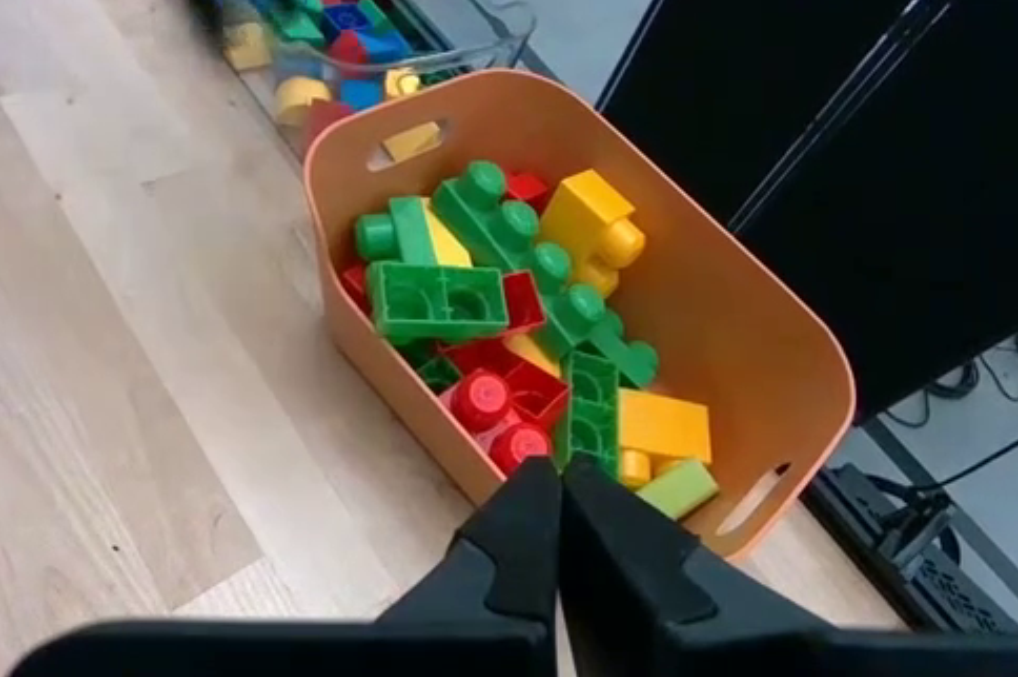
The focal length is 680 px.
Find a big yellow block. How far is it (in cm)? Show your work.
Position in the image: (587, 211)
Endpoints: (552, 200), (627, 263)
Size in pixels = sqrt((627 - 552)**2 + (263 - 200)**2) = 98 px
Actual size ~ 5.9 cm
Distance from the camera = focal length * actual size / size in pixels = 680 * 5.9 / 98 = 40.9 cm
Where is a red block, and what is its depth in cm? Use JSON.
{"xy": [526, 188], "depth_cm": 42.9}
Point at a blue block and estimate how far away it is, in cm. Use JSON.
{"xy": [358, 91], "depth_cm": 48.9}
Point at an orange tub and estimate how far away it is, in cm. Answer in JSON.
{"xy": [751, 354], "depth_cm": 38.8}
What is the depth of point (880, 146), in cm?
124.0
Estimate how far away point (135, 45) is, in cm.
48.9
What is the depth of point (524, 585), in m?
0.063
